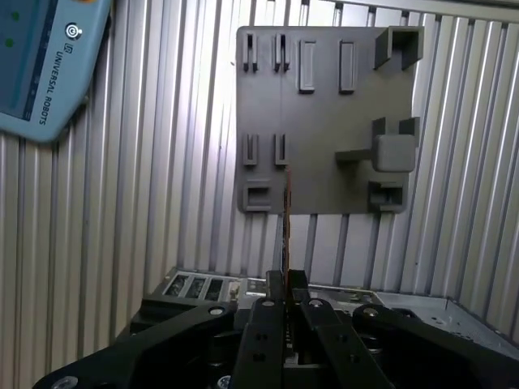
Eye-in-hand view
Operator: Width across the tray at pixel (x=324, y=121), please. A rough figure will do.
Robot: Around 0.20 m.
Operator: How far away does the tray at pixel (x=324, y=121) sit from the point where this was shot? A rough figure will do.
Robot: Around 0.37 m.
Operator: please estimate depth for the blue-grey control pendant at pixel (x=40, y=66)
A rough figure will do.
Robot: Around 0.33 m.
